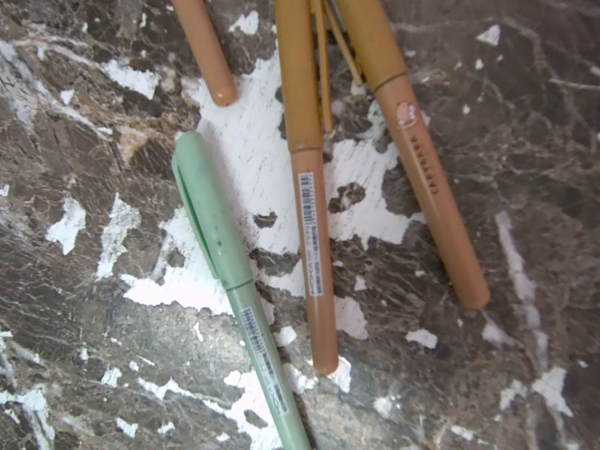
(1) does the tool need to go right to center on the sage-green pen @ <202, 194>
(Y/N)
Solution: N
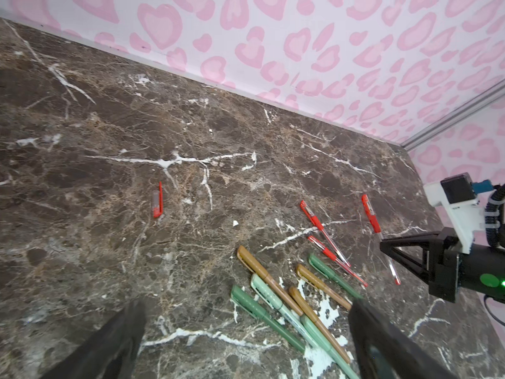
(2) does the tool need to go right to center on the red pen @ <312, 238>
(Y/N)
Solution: Y
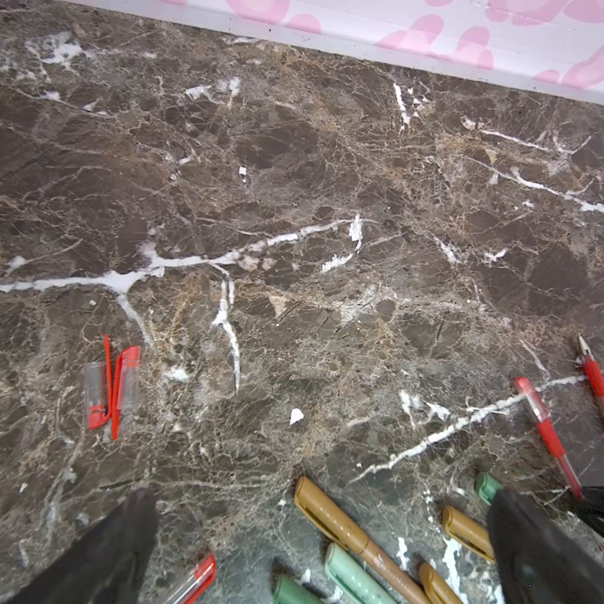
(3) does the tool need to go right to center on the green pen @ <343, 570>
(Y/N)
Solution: Y
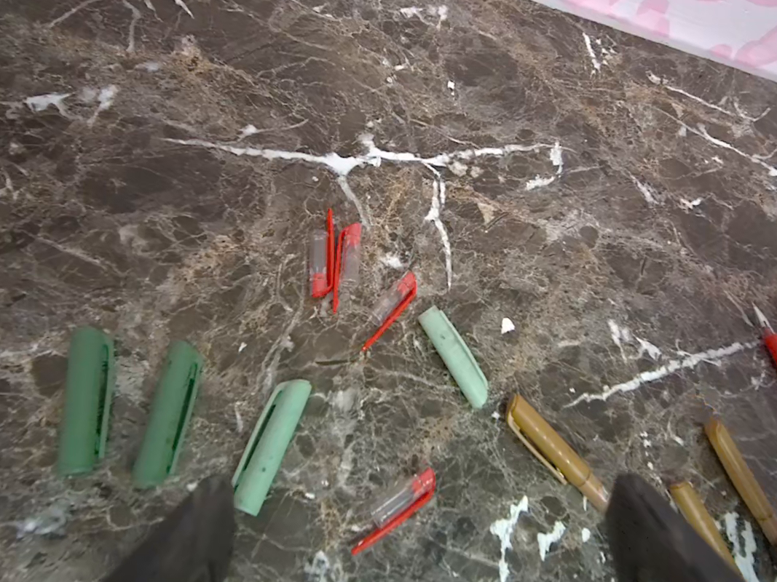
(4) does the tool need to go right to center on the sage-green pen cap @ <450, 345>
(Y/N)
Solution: Y
